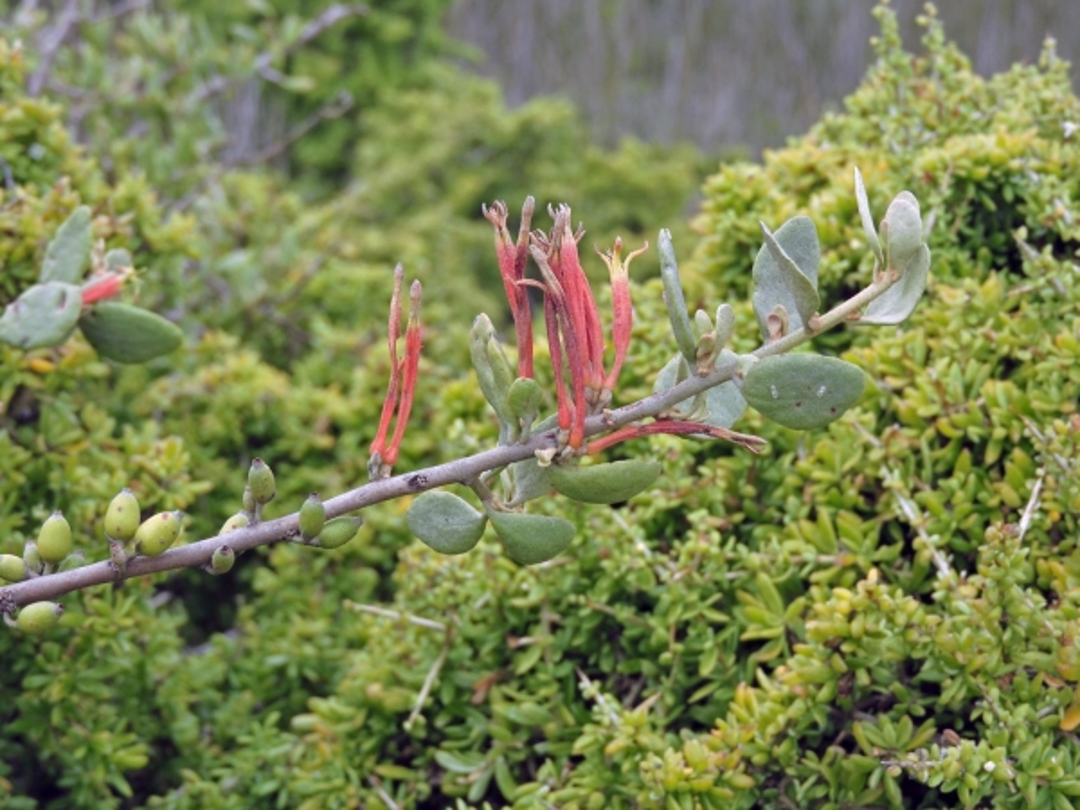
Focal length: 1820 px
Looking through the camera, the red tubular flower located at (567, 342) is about 0.36 metres away.
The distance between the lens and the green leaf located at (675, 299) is 0.36 metres.
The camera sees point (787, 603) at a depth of 0.48 metres.
